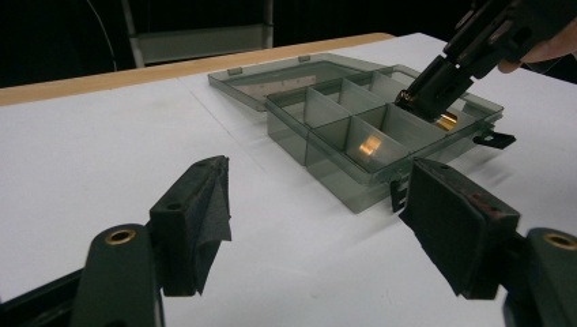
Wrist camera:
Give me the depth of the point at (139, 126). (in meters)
0.294 meters.
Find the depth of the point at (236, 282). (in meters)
0.173 meters.
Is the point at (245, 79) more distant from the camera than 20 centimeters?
Yes.
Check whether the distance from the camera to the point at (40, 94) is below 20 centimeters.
No.
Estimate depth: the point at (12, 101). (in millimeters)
337 millimeters.
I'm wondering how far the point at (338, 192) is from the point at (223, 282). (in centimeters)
10.7 centimeters.
